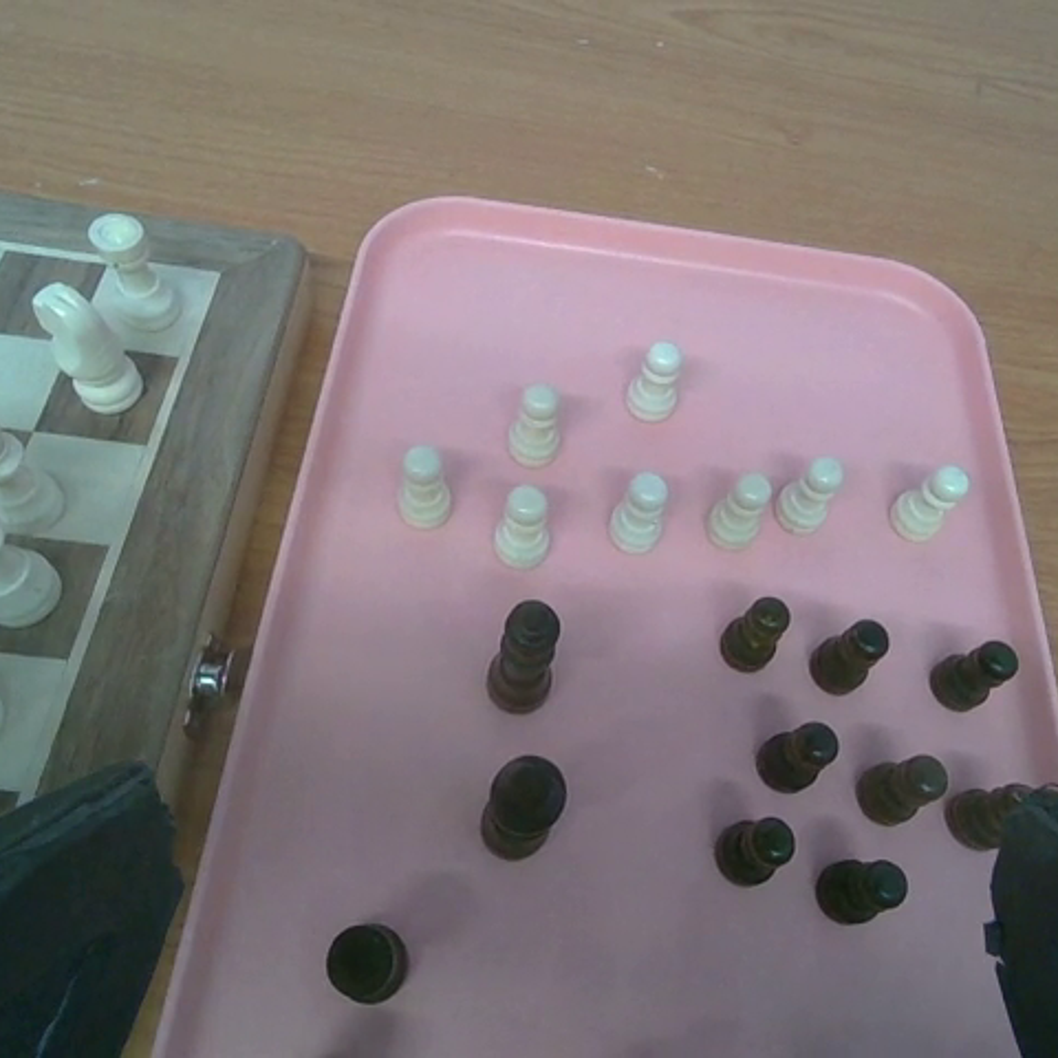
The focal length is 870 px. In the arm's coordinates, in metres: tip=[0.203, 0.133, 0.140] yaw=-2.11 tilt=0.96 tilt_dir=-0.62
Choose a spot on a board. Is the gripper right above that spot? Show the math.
Board: at (162, 479)
Going straight down, the gripper lands at: (531, 927)
Offset right in the image ≈ -0.104 m
Offset up in the image ≈ 0.104 m
Image right, in the arm's axes = (cos(yaw), sin(yaw)) = (cos(-2.11), sin(-2.11)) = (-0.513, -0.858)
Image up, in the arm's axes = (-sin(yaw), cos(yaw)) = (0.858, -0.513)
Move = offset right · image right + offset up · image up = -0.104 · (-0.513, -0.858) + 0.104 · (0.858, -0.513) = (0.143, 0.036) m
Target = tip + move = (0.203, 0.133) + (0.143, 0.036) = (0.346, 0.169) m
Length of the move = √(0.143² + 0.036²) = 0.147 m
Lined up (within 0.02 m)? 0.147 ≥ 0.02, so no
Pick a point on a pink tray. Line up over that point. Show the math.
Pink tray: at (607, 946)
Going straight down, the gripper lands at: (531, 927)
Offset right in the image ≈ 0.019 m
Offset up in the image ≈ -0.004 m
Image right, in the arm's axes = (cos(yaw), sin(yaw)) = (cos(-2.11), sin(-2.11)) = (-0.513, -0.858)
Image up, in the arm's axes = (-sin(yaw), cos(yaw)) = (0.858, -0.513)
Move = offset right · image right + offset up · image up = 0.019 · (-0.513, -0.858) + (-0.004) · (0.858, -0.513) = (-0.013, -0.014) m
Target = tip + move = (0.203, 0.133) + (-0.013, -0.014) = (0.190, 0.119) m
Length of the move = √((-0.013)² + (-0.014)²) = 0.019 m
Lined up already (within 0.02 m)? 0.019 < 0.02, so yes
